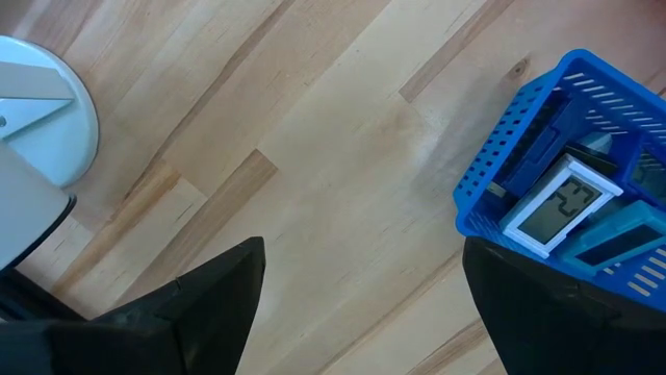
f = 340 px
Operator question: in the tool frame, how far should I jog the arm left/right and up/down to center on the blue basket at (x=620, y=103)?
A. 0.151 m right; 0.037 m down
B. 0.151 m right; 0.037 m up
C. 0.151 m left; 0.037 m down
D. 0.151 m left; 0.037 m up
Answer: B.
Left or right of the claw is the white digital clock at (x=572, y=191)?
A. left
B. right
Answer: B.
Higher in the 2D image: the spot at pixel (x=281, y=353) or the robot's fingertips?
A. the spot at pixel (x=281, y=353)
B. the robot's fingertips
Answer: B.
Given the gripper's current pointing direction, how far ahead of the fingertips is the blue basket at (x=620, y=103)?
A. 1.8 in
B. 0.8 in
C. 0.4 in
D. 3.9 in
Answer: D.
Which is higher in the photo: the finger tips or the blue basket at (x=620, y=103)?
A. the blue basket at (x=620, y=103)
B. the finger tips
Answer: A.
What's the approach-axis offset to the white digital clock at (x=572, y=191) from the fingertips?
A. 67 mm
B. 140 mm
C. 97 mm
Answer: C.
